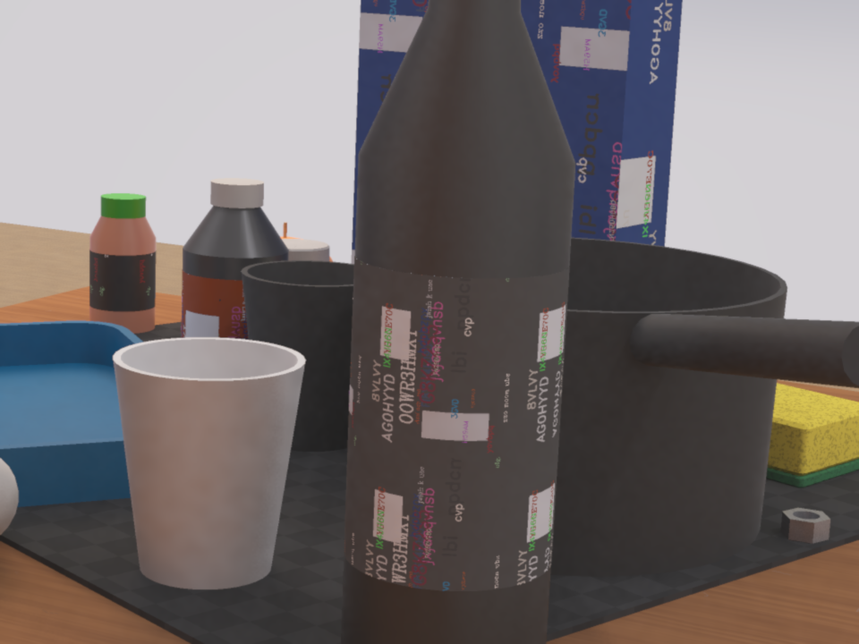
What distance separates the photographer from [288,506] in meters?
0.819

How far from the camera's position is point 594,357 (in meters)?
0.721

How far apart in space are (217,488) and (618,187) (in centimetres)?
38.3

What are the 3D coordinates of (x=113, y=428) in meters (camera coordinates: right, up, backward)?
(-0.167, -0.057, -0.926)

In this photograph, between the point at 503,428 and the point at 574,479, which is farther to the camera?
the point at 574,479

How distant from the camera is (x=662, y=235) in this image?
41.10 inches

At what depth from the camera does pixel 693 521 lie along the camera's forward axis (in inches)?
29.69

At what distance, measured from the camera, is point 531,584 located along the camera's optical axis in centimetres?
62.0

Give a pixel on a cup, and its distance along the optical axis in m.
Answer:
[207,454], 0.689 m

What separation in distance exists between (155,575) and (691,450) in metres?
0.230

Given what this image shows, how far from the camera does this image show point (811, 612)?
72.2cm

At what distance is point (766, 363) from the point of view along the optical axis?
61.0cm

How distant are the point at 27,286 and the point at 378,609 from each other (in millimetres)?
4977

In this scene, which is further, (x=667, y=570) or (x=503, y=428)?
(x=667, y=570)

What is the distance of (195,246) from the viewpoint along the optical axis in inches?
38.44

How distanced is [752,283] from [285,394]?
263 millimetres

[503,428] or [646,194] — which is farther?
[646,194]

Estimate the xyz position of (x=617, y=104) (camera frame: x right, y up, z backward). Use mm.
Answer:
(106, 123, -986)
